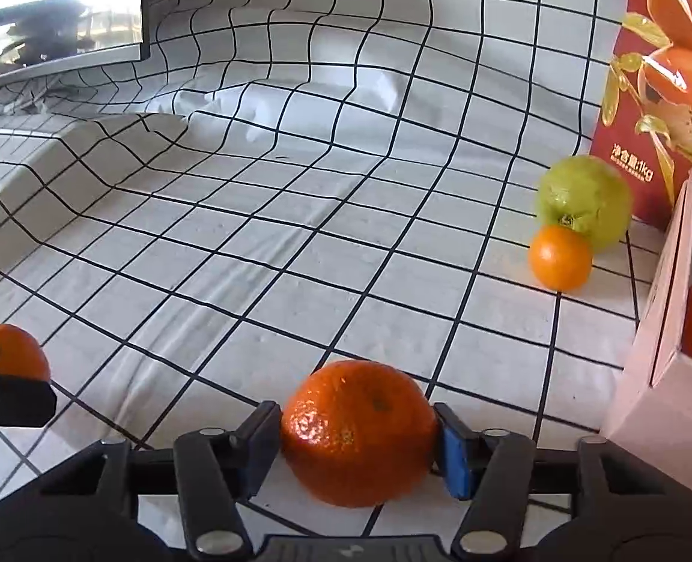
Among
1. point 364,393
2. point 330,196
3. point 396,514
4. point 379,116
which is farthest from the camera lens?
point 379,116

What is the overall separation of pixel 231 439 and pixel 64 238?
0.258 m

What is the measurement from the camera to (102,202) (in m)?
0.308

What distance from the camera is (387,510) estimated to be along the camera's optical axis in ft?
0.451

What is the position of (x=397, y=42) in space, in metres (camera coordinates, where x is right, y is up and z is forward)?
(0.042, 0.195, 0.329)

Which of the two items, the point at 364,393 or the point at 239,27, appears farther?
the point at 239,27

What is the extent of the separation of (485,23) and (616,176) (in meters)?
0.197

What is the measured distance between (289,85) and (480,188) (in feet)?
0.594

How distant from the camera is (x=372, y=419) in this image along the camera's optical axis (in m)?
0.110

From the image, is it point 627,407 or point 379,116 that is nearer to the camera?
point 627,407

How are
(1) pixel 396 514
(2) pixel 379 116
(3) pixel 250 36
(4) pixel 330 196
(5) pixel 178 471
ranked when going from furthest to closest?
(3) pixel 250 36 → (2) pixel 379 116 → (4) pixel 330 196 → (1) pixel 396 514 → (5) pixel 178 471

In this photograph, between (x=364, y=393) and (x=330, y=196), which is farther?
(x=330, y=196)

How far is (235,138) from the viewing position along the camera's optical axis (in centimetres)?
36.6

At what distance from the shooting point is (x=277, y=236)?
0.260 meters

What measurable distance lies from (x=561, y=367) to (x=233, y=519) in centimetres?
16.5

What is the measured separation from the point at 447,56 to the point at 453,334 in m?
0.245

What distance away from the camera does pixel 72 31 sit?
0.340 metres

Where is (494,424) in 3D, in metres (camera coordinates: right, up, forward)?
(0.058, -0.055, 0.162)

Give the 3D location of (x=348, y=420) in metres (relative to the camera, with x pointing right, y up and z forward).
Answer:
(0.001, -0.035, 0.110)

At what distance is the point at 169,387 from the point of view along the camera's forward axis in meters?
0.178

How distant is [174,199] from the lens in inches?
11.97

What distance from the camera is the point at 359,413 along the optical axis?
11.1 centimetres

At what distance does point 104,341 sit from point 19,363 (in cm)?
6.5
